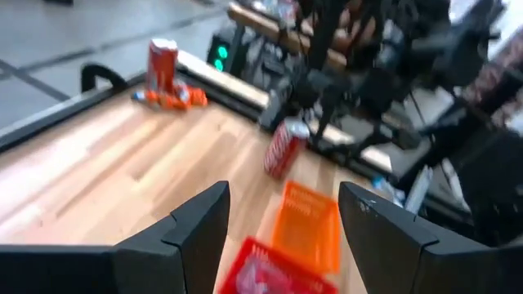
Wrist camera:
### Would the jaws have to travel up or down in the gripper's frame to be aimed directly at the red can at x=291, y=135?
In the gripper's frame, the vertical direction toward the red can at x=291, y=135 is down.

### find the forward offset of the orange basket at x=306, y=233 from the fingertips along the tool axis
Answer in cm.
The orange basket at x=306, y=233 lies ahead of the gripper tips, along the gripper axis, by 32.1 cm.

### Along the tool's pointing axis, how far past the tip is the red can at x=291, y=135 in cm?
The forward distance from the fingertips along the tool axis to the red can at x=291, y=135 is 40.4 cm.

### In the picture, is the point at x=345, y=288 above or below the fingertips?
The point at x=345, y=288 appears below the fingertips in the picture.

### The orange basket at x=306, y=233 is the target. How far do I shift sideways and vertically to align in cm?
The in-plane displacement between the gripper axis and the orange basket at x=306, y=233 amounts to 7.0 cm to the right and 26.7 cm down.

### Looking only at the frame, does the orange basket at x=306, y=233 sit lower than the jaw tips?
Yes.

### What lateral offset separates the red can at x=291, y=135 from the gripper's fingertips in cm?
Measured sideways from the fingers, the position of the red can at x=291, y=135 is 4.4 cm to the right.

